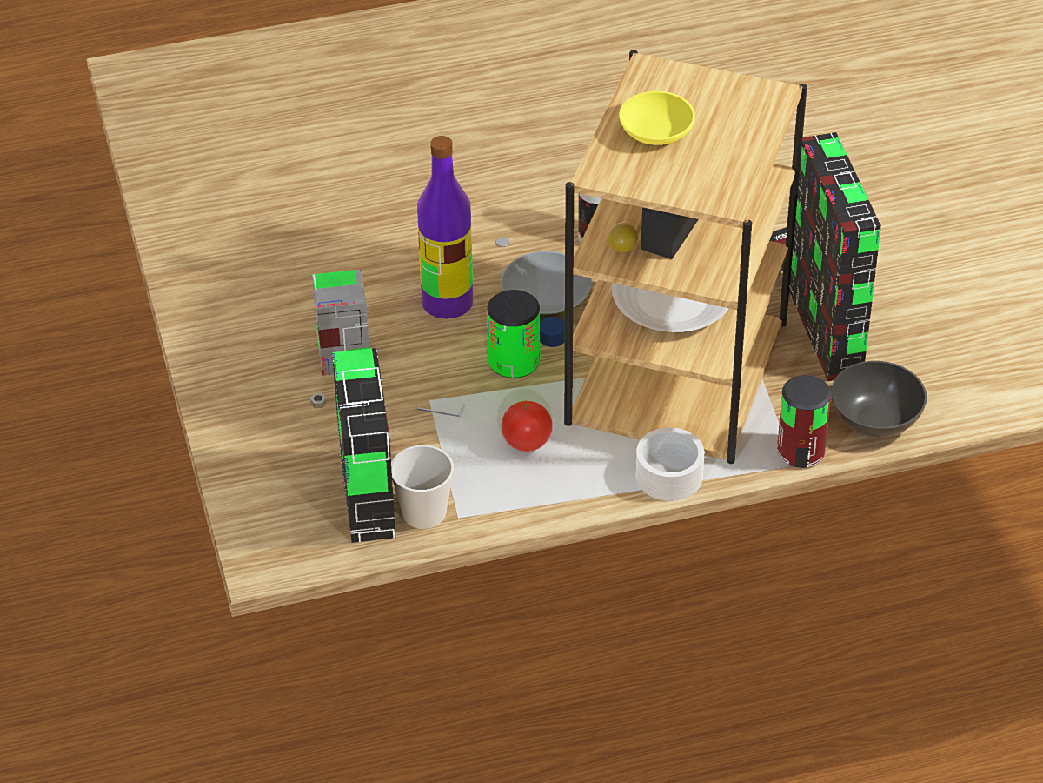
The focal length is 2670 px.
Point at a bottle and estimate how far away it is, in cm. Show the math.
Position in the image: (445, 238)
Edges: (418, 227), (470, 226)
Apparent size = sqrt((470 - 418)**2 + (227 - 226)**2) = 52 px
True size ~ 7.4 cm
Distance from the camera = focal length * true size / apparent size = 2670 * 7.4 / 52 = 380.0 cm
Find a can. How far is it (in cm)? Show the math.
Position in the image: (803, 421)
Edges: (799, 467), (808, 375)
Apparent size = sqrt((808 - 799)**2 + (467 - 375)**2) = 92 px
True size ~ 13.2 cm
Distance from the camera = focal length * true size / apparent size = 2670 * 13.2 / 92 = 383.1 cm
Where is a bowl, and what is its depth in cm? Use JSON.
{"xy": [544, 280], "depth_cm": 393.0}
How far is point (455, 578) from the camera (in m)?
4.753
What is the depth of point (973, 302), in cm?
389.6
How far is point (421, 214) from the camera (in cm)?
375.9
